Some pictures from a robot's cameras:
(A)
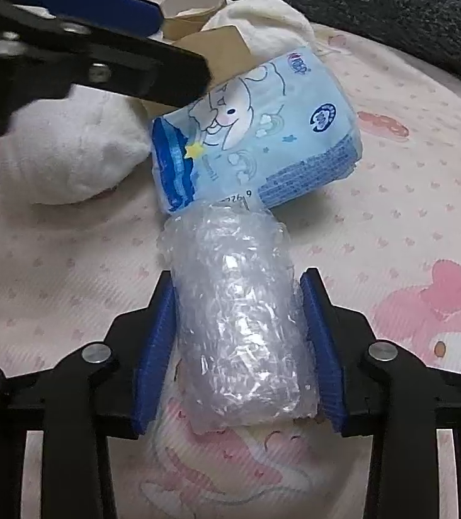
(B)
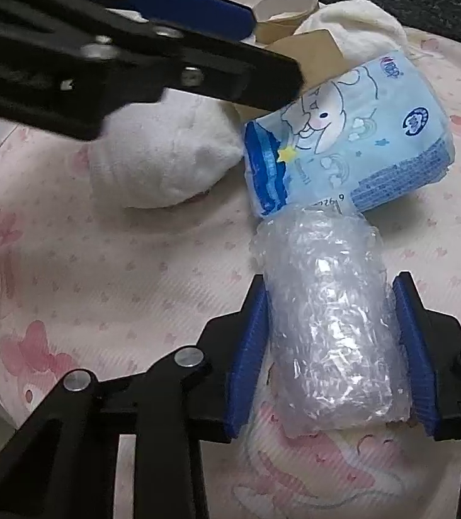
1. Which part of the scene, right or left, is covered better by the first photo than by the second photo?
right
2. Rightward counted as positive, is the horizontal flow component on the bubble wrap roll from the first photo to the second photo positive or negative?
positive
